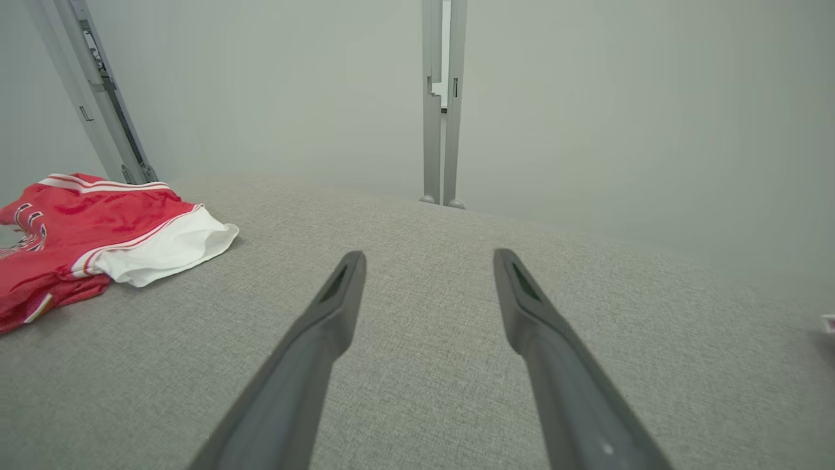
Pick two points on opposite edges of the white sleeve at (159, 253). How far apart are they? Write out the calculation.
Actual size ≈ 12.3 cm
Edges: (110, 276), (225, 223)
Size in pixels = √((225 − 110)² + (276 − 223)²) = 127 px
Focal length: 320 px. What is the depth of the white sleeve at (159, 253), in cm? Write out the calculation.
Distance from the camera = focal length × actual size / size in pixels = 320 × 12.3 / 127 = 31.0 cm
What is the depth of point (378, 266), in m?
0.32
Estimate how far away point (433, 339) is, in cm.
23.9
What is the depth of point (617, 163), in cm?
58.6
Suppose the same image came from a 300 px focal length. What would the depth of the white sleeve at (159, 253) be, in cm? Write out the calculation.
Distance from the camera = focal length × actual size / size in pixels = 300 × 12.3 / 127 = 29.1 cm
